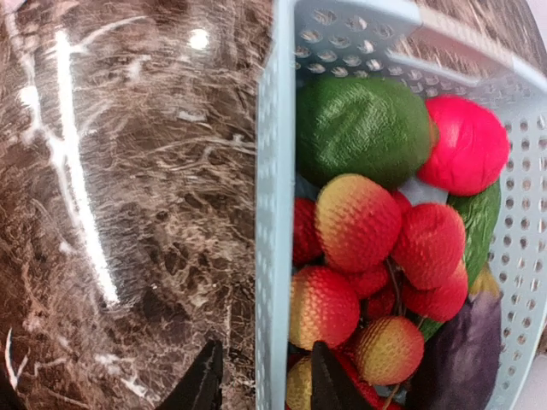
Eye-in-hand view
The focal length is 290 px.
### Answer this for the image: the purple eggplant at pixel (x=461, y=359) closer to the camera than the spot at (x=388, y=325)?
no

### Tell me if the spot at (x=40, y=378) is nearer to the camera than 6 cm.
no

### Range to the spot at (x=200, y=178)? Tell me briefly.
The z-distance from the camera to the spot at (x=200, y=178) is 16.3 cm.

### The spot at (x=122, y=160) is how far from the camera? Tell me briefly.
In this image, the depth of the spot at (x=122, y=160) is roughly 15.3 cm.

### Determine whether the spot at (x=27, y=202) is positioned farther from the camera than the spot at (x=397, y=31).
yes

